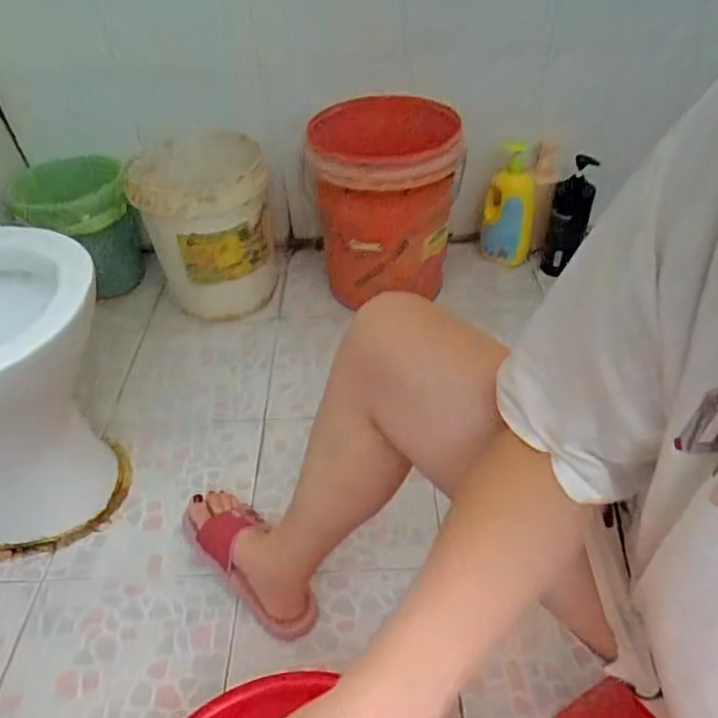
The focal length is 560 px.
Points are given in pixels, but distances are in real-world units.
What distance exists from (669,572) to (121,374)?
0.932 m

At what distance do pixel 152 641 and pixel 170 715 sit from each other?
0.295ft

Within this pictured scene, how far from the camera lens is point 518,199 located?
1221 mm

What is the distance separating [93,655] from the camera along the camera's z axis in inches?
27.85

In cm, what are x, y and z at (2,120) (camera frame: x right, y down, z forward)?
(-69.2, -46.2, 109.0)

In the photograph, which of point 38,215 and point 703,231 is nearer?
point 703,231

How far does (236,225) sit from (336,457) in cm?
69.0

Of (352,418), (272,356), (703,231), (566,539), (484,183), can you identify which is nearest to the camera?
(703,231)

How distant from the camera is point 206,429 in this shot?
3.100 feet

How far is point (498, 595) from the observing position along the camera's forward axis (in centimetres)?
34.7

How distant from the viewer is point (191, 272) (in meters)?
1.182

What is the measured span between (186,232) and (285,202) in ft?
0.668

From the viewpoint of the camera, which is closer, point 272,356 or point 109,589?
point 109,589

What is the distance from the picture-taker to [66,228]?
110.8 centimetres

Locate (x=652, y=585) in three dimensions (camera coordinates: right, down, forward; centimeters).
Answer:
(16.9, 13.0, 32.2)

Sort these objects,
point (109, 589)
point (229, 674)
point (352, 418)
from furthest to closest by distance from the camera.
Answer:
point (109, 589), point (229, 674), point (352, 418)

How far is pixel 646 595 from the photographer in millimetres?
332

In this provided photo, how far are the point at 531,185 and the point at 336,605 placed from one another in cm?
98.2

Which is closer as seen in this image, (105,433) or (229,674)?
(229,674)

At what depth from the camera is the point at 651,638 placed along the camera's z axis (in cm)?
33.7

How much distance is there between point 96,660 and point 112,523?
225 mm

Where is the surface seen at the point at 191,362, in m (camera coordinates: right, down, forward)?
(-0.321, 0.007, 1.072)

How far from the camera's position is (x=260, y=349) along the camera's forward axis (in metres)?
1.094
